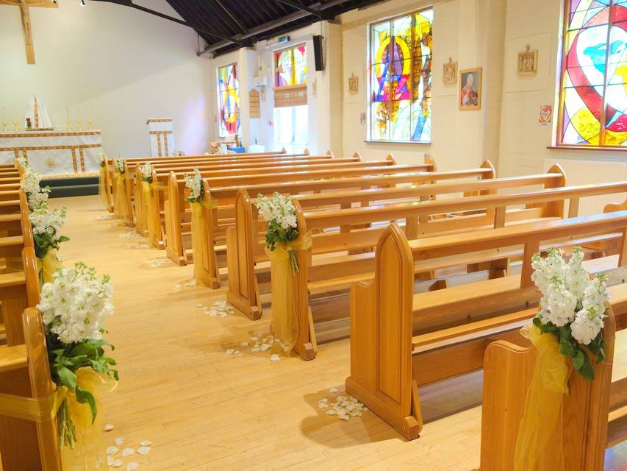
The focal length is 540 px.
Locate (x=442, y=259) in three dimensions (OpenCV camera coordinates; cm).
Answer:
(80, 15, 338)

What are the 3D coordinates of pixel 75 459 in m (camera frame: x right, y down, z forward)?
(-0.74, 0.70, 1.69)

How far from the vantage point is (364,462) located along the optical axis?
2.25m

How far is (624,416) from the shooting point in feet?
6.11

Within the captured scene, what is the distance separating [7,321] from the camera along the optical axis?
2481 mm

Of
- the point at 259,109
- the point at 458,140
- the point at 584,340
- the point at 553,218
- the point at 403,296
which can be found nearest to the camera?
the point at 584,340

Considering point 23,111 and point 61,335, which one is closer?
point 61,335

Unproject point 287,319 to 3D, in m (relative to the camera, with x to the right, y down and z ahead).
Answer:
(-0.16, 0.51, 3.30)

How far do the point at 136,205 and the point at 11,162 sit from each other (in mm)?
5858

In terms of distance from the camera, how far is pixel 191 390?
2952 millimetres

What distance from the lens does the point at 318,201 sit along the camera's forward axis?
3650 mm

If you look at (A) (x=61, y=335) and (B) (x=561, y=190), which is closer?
(A) (x=61, y=335)

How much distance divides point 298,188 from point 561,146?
4063mm

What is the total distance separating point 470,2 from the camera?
24.9 feet

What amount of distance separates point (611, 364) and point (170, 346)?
8.96 ft

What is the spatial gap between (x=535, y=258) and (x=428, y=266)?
4.78 feet

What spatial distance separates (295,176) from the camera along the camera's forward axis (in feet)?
18.2

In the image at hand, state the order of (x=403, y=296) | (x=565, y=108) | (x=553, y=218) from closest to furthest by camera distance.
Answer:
(x=403, y=296) < (x=553, y=218) < (x=565, y=108)

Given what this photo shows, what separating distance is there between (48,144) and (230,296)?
371 inches

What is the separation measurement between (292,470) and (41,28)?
50.8 feet

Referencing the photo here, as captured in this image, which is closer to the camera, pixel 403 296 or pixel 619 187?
pixel 403 296

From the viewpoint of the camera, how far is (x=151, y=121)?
541 inches

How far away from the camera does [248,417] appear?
265cm
